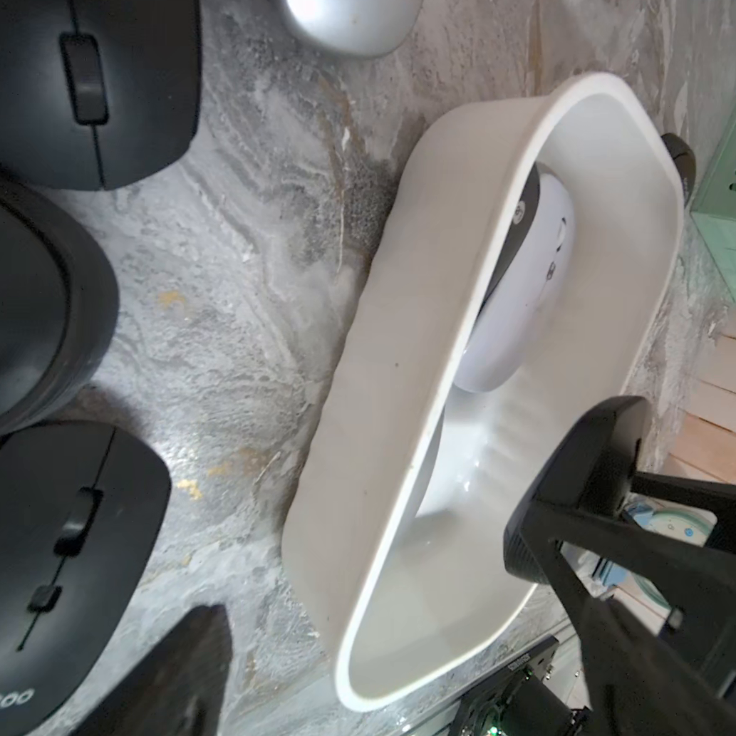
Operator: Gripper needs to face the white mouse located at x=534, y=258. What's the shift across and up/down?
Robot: 6.2 cm right, 2.0 cm up.
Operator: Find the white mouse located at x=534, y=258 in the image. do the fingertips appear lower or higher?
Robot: Lower.
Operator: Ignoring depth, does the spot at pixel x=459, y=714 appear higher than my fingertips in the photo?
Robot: No.
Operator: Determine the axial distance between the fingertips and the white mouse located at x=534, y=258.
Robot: About 16.1 cm.
